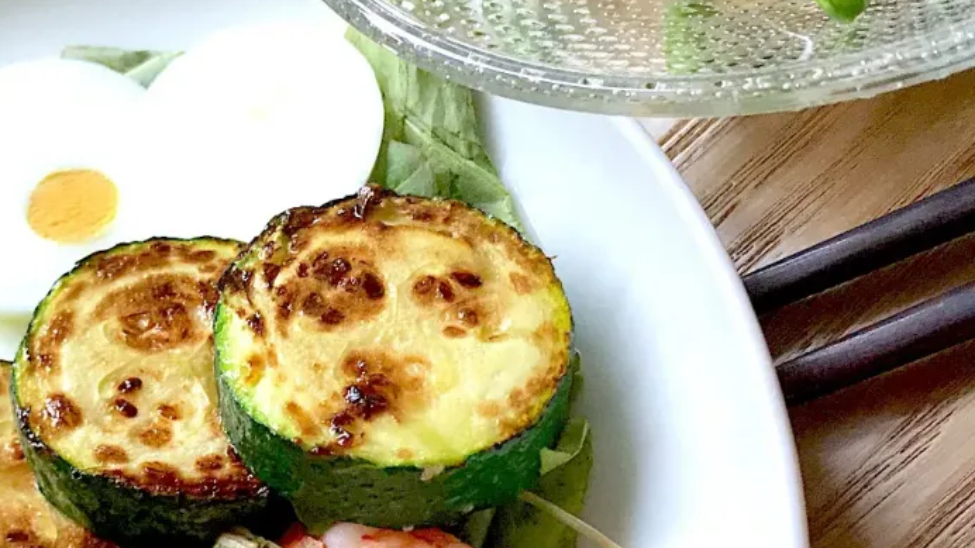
**Question:** Measure the width of the grilled zucchini slice located at (390, 358) from the image. Measure in centimeters.
**Answer:** 4.4 centimetres

**Question:** The grilled zucchini slice located at (390, 358) — depth? Measure in centimeters.
**Answer:** 30.8 centimetres

